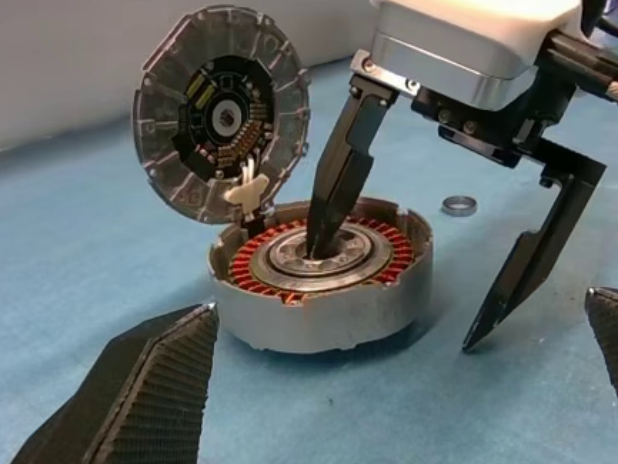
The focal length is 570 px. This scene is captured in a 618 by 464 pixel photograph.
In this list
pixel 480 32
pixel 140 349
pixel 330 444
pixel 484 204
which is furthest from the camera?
pixel 484 204

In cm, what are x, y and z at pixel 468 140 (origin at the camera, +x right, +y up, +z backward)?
(6.0, 3.4, -20.8)

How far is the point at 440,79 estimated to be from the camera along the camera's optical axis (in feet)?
0.483

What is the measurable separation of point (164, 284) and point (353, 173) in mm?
116

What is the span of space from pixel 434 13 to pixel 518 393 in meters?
0.137

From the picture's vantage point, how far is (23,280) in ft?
0.984

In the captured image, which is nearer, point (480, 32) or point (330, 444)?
point (480, 32)

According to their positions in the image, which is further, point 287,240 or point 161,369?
point 287,240

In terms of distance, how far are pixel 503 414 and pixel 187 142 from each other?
151 mm

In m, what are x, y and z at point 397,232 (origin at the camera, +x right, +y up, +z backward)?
(0.039, 0.000, -0.243)

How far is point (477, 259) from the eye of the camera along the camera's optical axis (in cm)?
27.9

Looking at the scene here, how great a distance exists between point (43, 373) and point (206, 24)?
6.05 inches

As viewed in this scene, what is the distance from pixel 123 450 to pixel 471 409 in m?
0.156

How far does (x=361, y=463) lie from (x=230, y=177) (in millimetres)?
120

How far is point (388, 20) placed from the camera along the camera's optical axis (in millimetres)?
149

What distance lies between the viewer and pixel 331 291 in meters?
0.204

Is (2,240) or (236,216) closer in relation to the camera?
(236,216)

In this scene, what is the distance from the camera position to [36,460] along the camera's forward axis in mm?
64

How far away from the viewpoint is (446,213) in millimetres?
324

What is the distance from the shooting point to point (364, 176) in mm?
228

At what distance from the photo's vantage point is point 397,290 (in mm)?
205

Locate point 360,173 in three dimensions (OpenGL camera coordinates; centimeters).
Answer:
(2.1, 2.3, -22.7)

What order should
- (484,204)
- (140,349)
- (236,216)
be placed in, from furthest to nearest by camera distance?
1. (484,204)
2. (236,216)
3. (140,349)
